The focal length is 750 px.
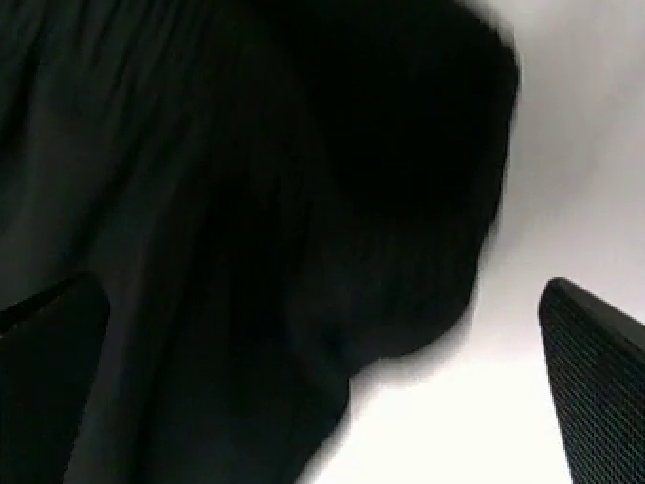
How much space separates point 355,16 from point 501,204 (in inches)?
2.24

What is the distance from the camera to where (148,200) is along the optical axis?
0.576 ft

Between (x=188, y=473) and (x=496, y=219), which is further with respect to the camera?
(x=188, y=473)

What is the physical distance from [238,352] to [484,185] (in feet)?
0.25

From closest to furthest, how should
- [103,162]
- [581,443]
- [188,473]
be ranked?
[581,443]
[103,162]
[188,473]

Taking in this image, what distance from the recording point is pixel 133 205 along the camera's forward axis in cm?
17.7

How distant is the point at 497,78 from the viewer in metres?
0.16

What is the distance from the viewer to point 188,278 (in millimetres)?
182

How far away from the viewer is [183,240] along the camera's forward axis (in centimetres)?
17.8

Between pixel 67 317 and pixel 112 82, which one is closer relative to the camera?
pixel 67 317

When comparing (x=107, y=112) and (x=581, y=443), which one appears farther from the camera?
(x=107, y=112)

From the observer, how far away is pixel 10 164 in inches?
6.99

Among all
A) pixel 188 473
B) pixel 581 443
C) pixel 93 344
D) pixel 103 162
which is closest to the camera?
pixel 581 443

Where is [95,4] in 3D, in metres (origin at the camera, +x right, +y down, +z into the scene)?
(-0.047, -0.049, 0.154)

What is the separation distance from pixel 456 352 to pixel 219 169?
0.08 metres

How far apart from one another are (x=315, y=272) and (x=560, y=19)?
0.254 feet

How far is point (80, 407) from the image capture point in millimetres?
143

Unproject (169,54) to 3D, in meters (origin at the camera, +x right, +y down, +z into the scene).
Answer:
(-0.033, -0.040, 0.158)

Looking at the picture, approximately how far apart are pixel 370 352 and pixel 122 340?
0.205 ft

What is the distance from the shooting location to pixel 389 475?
0.24m

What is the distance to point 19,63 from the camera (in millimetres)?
163

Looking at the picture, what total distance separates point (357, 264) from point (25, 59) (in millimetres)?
86

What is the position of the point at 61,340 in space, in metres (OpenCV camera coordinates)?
(-0.046, 0.017, 0.133)
